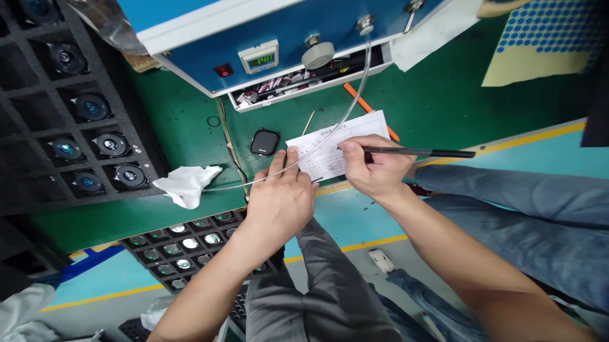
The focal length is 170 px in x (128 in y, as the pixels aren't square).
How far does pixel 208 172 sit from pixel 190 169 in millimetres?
41

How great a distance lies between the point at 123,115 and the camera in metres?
0.178

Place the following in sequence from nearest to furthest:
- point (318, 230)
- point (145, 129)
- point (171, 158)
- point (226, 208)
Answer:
point (145, 129) → point (171, 158) → point (226, 208) → point (318, 230)

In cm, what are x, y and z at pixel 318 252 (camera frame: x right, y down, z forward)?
(4.7, 40.4, 61.7)

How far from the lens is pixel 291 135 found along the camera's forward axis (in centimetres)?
25.8

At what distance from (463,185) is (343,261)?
57.9cm

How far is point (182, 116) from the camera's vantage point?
0.225 metres

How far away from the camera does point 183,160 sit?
0.241 metres

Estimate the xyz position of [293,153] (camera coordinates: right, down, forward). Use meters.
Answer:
(-0.018, -0.035, 0.251)

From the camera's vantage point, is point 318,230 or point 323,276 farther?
point 318,230

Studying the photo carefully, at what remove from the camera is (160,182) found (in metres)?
0.200

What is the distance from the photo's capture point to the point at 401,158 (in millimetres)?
207

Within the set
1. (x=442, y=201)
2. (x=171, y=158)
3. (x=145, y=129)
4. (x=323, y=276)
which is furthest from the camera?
(x=442, y=201)

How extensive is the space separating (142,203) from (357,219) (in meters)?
1.212

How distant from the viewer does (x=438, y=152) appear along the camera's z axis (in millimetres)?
171

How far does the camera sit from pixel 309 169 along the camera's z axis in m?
0.270

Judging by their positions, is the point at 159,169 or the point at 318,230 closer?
the point at 159,169

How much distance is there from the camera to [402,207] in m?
0.260

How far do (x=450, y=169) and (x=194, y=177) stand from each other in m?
0.941

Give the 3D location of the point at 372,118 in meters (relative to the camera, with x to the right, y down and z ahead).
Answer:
(0.089, -0.096, 0.258)

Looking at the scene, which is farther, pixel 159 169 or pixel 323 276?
pixel 323 276

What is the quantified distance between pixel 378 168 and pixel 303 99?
161mm

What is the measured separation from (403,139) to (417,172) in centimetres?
74.0
